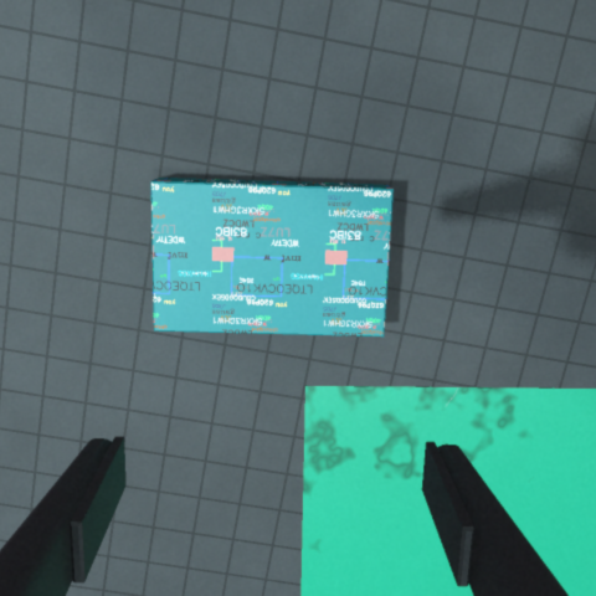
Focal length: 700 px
Q: Describe the move, relative to the hand, that would put the fingertips at the point at (183, 66). [centimeters]
A: Left by 5 centimetres, up by 9 centimetres, forward by 25 centimetres.
Q: Does the TCP fall short of the box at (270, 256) after 10 centimetres along its heading? Answer yes or no.
A: Yes.
Q: How far would the fingers have to move in a straight line to touch the point at (513, 242)? [centimeters]
A: 28 centimetres.
